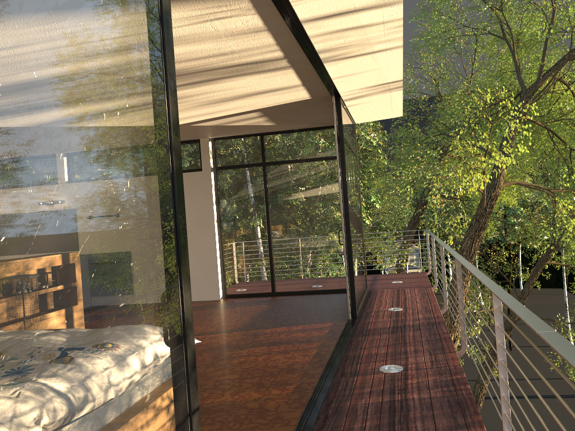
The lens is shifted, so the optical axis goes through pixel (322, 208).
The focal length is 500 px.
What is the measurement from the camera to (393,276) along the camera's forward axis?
8.61 metres

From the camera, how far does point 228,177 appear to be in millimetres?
7635

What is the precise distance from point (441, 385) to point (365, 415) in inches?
26.1

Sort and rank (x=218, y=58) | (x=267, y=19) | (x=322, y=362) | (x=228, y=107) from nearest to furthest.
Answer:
(x=267, y=19), (x=218, y=58), (x=322, y=362), (x=228, y=107)

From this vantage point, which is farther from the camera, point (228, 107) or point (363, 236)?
point (363, 236)

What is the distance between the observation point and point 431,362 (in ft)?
12.2

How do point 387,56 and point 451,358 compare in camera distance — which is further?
point 387,56

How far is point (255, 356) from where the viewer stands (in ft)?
14.1

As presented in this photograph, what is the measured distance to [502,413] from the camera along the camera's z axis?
7.67ft

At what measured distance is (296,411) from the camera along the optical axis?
302 cm

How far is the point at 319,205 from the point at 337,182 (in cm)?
44

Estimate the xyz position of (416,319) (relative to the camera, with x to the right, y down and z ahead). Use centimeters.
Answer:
(99, 117, 520)

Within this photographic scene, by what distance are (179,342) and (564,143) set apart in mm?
12718

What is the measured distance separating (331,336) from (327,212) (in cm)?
285

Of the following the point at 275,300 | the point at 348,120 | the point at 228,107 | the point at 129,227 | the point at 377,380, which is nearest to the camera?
the point at 129,227

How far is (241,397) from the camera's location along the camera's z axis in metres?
3.33

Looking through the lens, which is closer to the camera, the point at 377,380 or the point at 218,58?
the point at 377,380

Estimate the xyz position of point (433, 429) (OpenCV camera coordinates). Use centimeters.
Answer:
(59, 117, 261)

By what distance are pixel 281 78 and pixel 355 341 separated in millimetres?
2481

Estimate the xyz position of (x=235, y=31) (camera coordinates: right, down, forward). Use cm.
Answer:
(-57, -117, 329)

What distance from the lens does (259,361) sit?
13.5ft

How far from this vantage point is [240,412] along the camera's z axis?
10.0 feet

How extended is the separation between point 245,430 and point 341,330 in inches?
90.8
